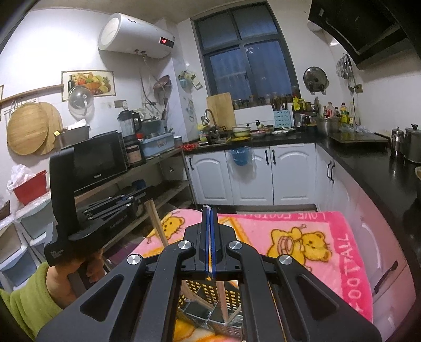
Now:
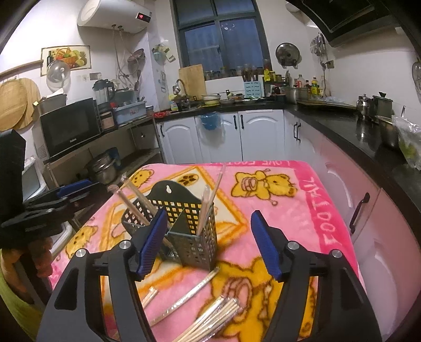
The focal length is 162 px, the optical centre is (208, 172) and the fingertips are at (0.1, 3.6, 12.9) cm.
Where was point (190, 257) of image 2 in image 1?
[225, 331]
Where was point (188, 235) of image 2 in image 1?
[221, 323]
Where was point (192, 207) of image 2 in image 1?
[231, 293]
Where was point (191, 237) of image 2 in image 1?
[224, 324]
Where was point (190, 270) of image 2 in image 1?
[222, 338]
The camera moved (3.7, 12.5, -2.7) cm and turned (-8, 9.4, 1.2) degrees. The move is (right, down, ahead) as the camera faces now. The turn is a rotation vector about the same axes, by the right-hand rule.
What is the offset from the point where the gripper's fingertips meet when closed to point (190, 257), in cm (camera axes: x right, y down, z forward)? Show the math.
In image 1: (225, 331)
Lens distortion: too large to triangulate
Estimated depth ≈ 27.2 cm
Right of the camera ≈ -3.4 cm
Down from the camera ≈ 16.0 cm
Offset = (right, down, depth) − fingertips = (-3.4, 16.0, 27.2) − (0.1, 3.6, 12.9) = (-3.5, 12.4, 14.3) cm
Between the fingers? no
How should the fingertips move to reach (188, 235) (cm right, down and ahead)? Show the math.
In image 1: (221, 323)
Lens distortion: too large to triangulate
Estimated depth ≈ 23.8 cm
Right of the camera ≈ -3.1 cm
Down from the camera ≈ 9.8 cm
Offset = (right, down, depth) − fingertips = (-3.1, 9.8, 23.8) − (0.1, 3.6, 12.9) = (-3.2, 6.2, 10.9) cm
Between the fingers? no
